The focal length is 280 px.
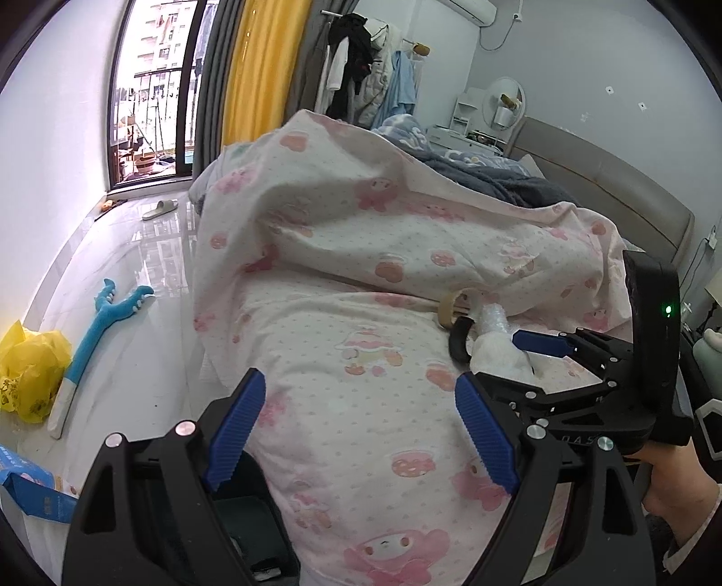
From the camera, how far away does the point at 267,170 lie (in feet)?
0.831

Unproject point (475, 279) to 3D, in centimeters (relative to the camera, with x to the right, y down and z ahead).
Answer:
(13.6, -2.2, 30.4)

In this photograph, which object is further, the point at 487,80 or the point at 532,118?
the point at 487,80

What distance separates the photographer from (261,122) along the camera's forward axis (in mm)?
1484

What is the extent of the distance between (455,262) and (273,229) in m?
0.205

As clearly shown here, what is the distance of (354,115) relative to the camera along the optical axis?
1770mm

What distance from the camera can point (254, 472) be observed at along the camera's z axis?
11.88 inches

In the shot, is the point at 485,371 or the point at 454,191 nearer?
the point at 485,371

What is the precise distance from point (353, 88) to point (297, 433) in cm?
189.0

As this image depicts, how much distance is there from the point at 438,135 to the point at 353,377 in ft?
8.286

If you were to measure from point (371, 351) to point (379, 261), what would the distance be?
0.338 ft

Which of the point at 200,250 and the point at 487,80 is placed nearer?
the point at 200,250

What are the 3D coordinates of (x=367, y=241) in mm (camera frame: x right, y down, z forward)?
(9, -62, 297)

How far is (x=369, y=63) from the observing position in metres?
1.332

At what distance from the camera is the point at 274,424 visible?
0.211m

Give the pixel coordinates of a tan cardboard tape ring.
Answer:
[456,309]

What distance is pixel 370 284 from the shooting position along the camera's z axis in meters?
0.306

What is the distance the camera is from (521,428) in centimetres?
7.5
